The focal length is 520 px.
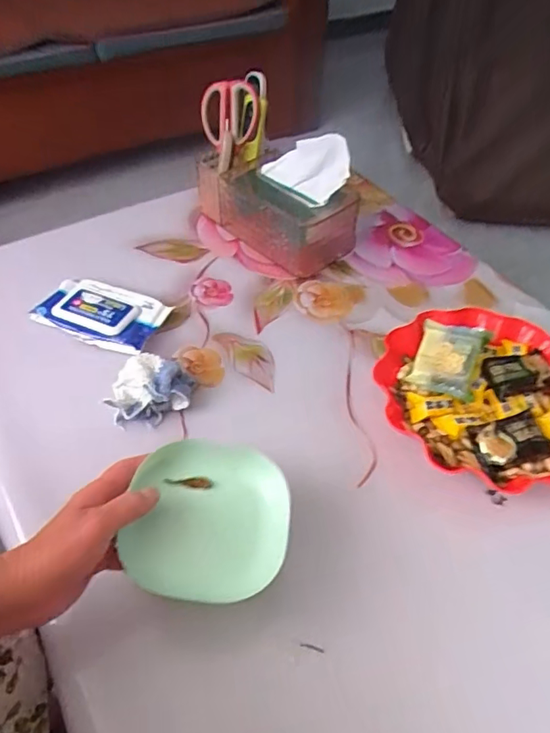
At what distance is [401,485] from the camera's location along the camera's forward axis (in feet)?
1.680

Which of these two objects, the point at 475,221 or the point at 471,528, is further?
the point at 475,221

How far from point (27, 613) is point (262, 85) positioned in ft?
2.336

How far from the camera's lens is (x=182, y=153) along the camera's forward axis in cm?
154.2

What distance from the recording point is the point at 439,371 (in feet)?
1.867

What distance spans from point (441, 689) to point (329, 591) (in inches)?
4.78

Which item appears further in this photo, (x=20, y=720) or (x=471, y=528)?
(x=471, y=528)

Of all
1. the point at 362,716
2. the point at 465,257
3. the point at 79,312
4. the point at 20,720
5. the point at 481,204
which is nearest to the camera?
the point at 20,720

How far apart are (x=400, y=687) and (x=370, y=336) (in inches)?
14.78

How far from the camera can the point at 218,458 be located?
448 millimetres

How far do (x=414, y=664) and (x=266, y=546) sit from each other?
186mm

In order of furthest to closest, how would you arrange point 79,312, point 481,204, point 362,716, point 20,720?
point 481,204, point 79,312, point 362,716, point 20,720

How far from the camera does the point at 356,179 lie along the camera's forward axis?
872 millimetres

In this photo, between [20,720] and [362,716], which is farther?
[362,716]

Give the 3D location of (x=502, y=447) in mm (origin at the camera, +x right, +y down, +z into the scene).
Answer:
(220, 79, 502)

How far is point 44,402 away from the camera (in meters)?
0.664

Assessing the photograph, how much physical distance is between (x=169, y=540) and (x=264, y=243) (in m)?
0.452

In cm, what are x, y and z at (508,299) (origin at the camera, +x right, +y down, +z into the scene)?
(31.7, -9.2, 70.5)

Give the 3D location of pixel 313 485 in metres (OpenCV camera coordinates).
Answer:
(0.039, 0.120, 0.525)

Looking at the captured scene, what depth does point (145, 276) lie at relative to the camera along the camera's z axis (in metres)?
0.737

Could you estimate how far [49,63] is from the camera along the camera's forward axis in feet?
4.613

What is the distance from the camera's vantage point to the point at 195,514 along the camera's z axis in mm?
427

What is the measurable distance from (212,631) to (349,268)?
0.482m
